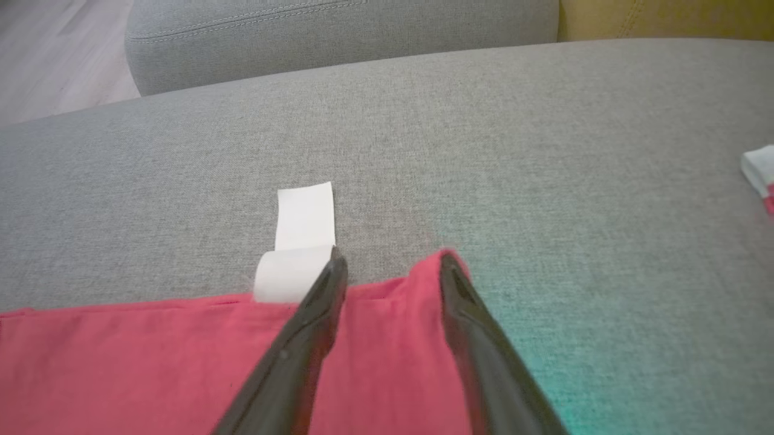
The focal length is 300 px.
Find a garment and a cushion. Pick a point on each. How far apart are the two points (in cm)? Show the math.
Garment: at (133, 369), depth ≈ 10.1 cm
Cushion: at (200, 43), depth ≈ 32.9 cm
Offset across the image ≈ 29.7 cm
Depth offset = 32.9 − 10.1 = 22.8 cm
Straight-line distance = √(offset across the image² + depth offset²) = √(29.7² + 22.8²) = 37.4 cm
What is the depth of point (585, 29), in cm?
33.4
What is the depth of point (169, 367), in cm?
10.0
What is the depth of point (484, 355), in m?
0.069
